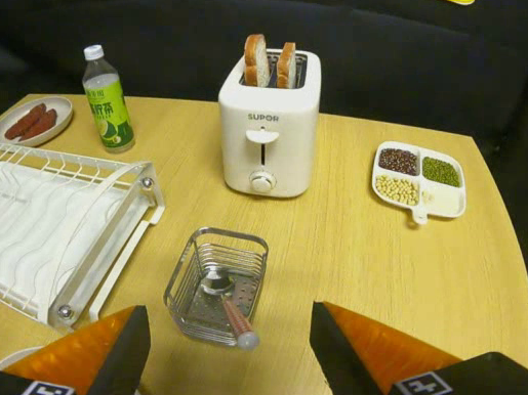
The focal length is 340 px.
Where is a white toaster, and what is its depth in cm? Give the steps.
Location: (269, 115)
Opposite edges: (220, 118), (316, 126)
Span in the image = √((316 − 220)² + (126 − 118)²) = 96 px
True span ≈ 10.9 cm
Distance = focal length × true span ÷ span in the image = 340 × 10.9 ÷ 96 = 38.6 cm
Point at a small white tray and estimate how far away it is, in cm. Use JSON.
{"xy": [442, 199], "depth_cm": 40.4}
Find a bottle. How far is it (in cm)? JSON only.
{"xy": [100, 79], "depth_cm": 46.0}
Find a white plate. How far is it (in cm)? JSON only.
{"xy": [54, 101], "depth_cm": 70.0}
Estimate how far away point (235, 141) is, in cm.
39.5
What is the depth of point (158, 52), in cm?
68.5
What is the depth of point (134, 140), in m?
0.568
